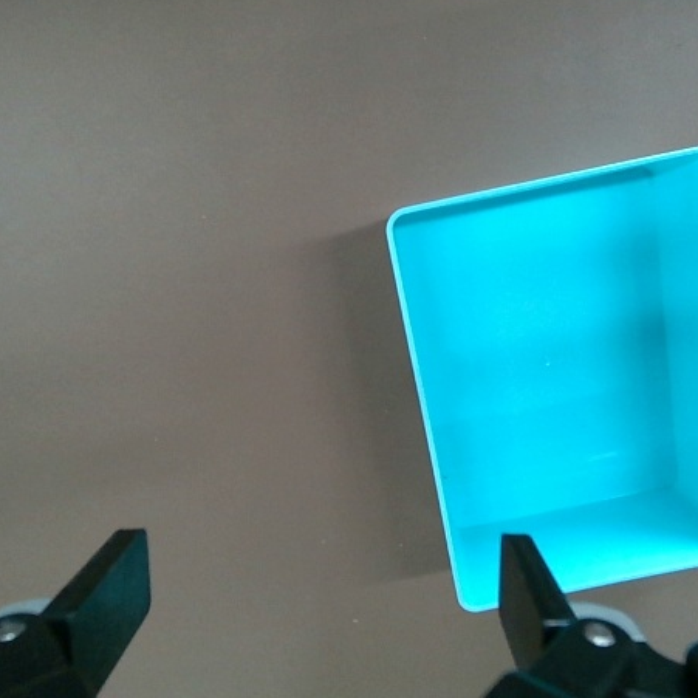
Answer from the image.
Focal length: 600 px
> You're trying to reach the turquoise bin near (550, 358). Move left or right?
Right.
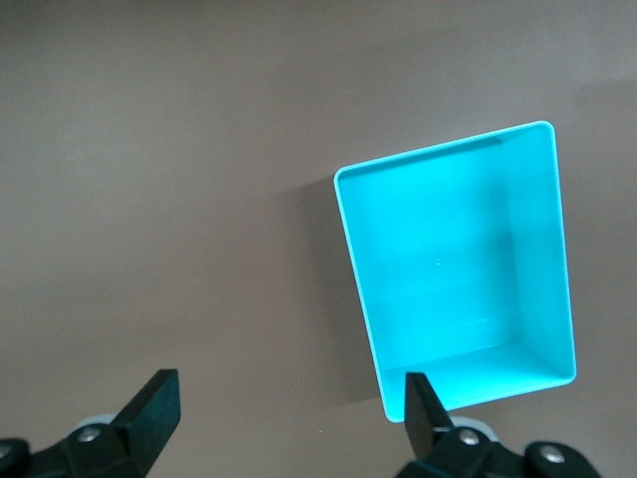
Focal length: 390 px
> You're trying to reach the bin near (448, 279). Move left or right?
Right.
